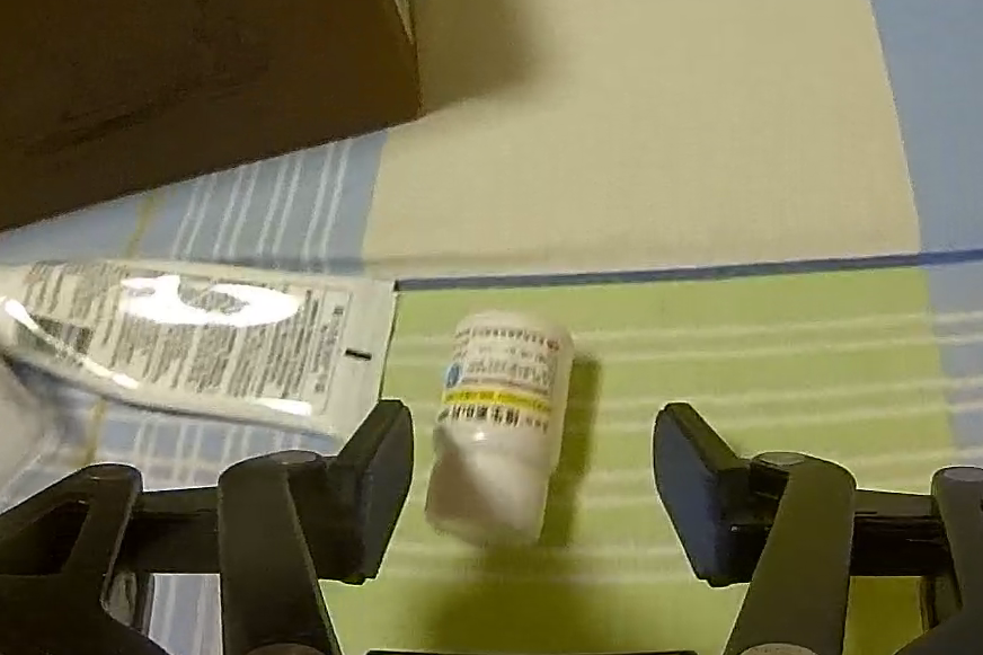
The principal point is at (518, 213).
1. camera frame is x right, y up, z forward. where is the small white pill bottle, in meters?
(-0.007, -0.044, 0.167)
